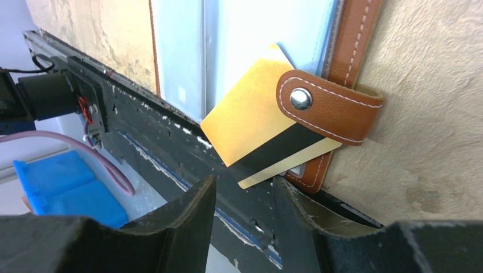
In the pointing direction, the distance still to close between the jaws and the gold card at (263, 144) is 1cm.
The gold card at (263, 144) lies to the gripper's right.
